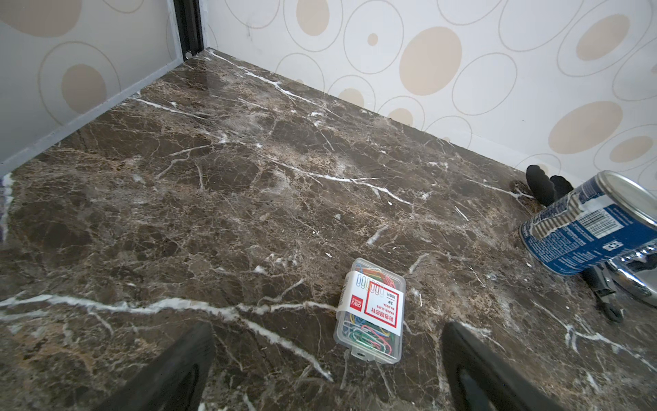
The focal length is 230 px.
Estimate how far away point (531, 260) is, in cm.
32.1
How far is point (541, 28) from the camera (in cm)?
36.5
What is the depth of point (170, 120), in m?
0.288
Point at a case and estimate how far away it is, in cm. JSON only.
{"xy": [372, 309], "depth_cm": 18.9}
